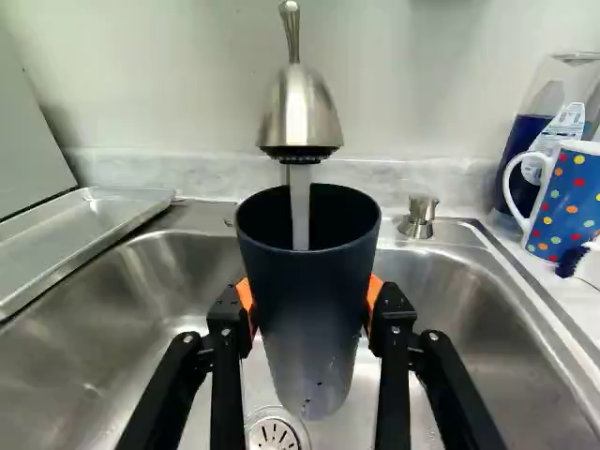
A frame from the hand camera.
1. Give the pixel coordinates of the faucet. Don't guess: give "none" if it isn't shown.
<300, 112>
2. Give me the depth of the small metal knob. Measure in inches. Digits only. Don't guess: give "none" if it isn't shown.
14
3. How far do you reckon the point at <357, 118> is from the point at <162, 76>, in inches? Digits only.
14
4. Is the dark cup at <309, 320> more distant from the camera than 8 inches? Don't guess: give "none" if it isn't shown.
no
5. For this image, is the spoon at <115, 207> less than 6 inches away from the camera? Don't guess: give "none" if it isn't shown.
none
